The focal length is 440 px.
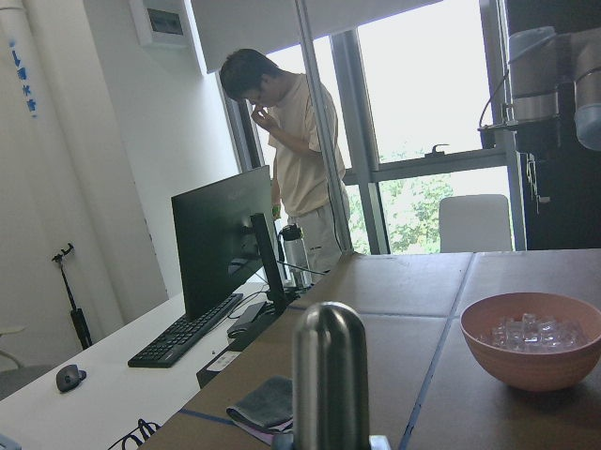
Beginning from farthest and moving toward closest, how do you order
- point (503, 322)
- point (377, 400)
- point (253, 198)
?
point (253, 198)
point (503, 322)
point (377, 400)

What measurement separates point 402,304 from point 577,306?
31.4cm

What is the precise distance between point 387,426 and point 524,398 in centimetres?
17.7

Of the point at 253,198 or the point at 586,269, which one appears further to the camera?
the point at 253,198

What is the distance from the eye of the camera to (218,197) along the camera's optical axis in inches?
41.86

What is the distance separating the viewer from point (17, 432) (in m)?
0.909

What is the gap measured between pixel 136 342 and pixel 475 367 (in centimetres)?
84.4

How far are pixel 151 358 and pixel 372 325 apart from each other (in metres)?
0.547

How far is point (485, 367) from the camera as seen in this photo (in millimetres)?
588

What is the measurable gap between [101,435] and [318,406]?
35.00 inches

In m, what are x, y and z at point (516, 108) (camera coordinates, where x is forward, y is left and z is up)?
(0.692, -0.343, 0.190)

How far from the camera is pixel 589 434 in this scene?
48.5 centimetres

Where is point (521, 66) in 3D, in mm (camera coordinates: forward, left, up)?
(678, -343, 252)

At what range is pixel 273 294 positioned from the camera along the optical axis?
1.131 meters

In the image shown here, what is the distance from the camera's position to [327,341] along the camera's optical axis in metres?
0.122

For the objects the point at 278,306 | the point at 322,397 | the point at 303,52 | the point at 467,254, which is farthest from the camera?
the point at 303,52

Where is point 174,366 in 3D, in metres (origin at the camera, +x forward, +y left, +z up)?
(1.001, 0.290, -0.318)

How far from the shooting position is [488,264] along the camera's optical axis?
0.915m

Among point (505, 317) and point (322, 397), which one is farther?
point (505, 317)

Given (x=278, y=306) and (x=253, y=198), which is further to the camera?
(x=253, y=198)

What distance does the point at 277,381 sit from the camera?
0.716m

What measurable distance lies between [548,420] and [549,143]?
15.90 inches

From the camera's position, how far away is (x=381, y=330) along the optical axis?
2.562 feet
